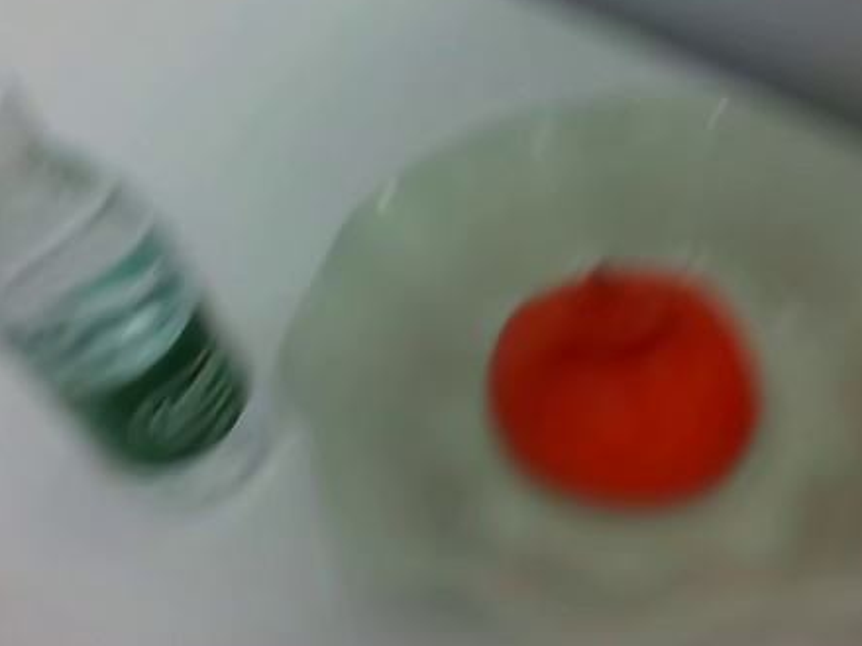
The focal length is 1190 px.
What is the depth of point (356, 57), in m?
0.577
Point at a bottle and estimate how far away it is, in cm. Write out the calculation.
Pixel: (83, 303)
Opposite edges: (8, 349), (153, 214)
Apparent size = sqrt((153 - 8)^2 + (349 - 214)^2) = 198 px
Physical size ≈ 5.8 cm
Distance from the camera = focal length * physical size / apparent size = 1190 * 5.8 / 198 = 34.9 cm
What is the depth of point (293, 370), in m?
0.387
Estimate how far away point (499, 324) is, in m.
0.439
